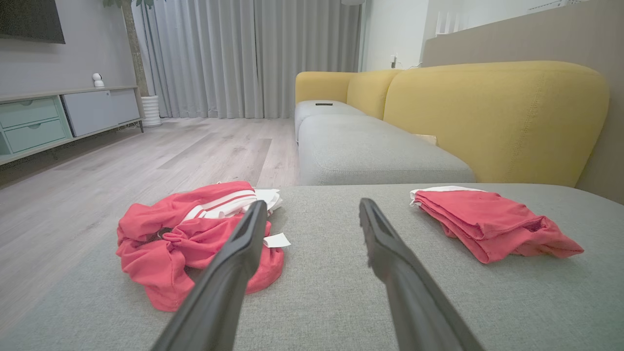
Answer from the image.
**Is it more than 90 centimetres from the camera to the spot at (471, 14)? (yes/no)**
yes

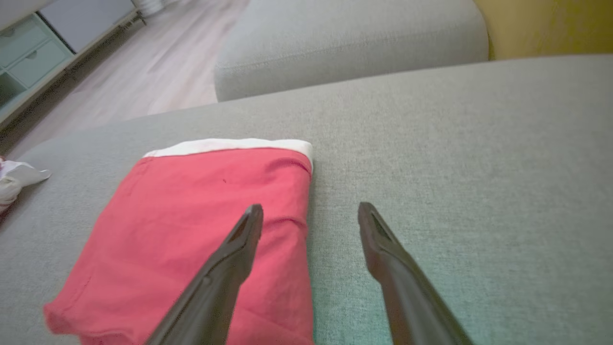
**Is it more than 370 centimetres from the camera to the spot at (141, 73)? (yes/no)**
no

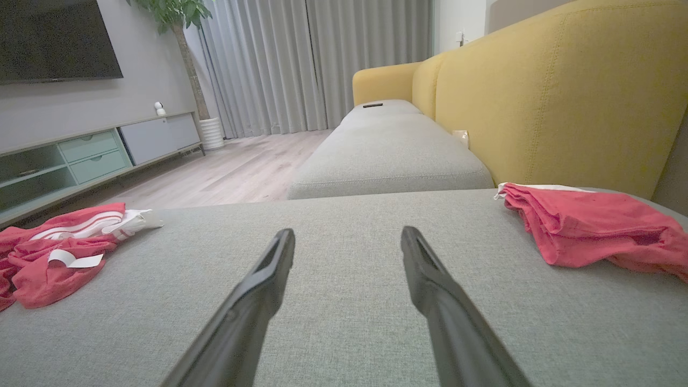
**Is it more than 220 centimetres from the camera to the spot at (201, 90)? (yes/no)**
yes

